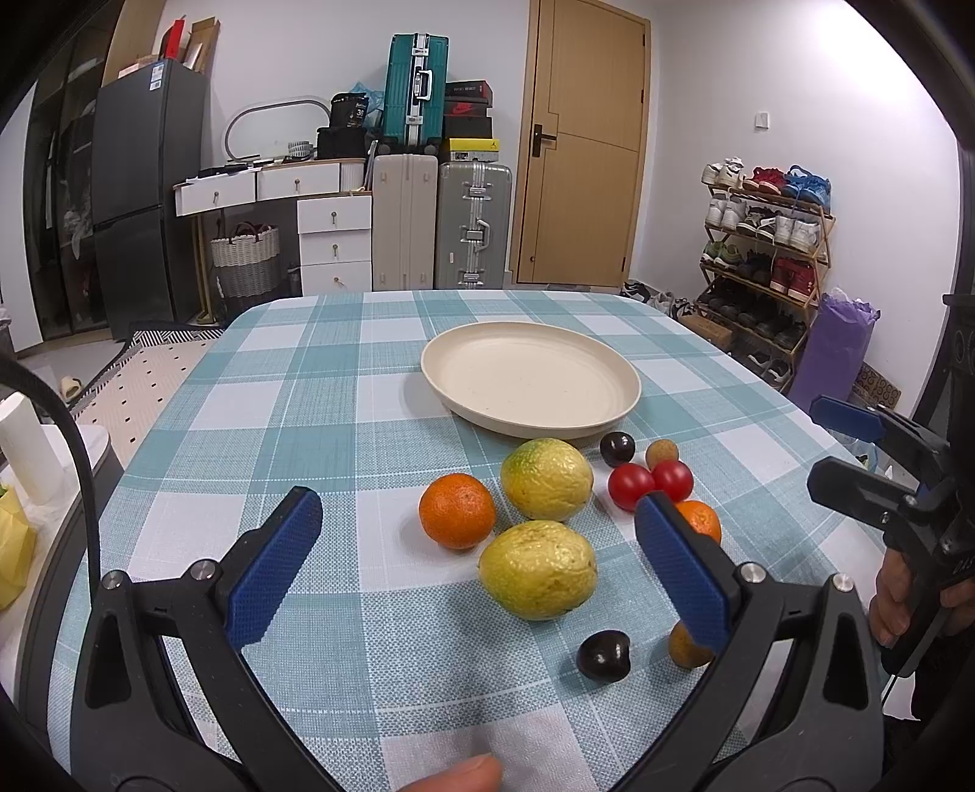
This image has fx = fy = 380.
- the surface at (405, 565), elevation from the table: 0.0 cm
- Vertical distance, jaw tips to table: 7.7 cm
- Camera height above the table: 17.3 cm
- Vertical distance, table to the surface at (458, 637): 0.0 cm
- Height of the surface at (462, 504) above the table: 3.2 cm
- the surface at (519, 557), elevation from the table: 4.3 cm
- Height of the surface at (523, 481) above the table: 3.3 cm
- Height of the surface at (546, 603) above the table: 3.2 cm
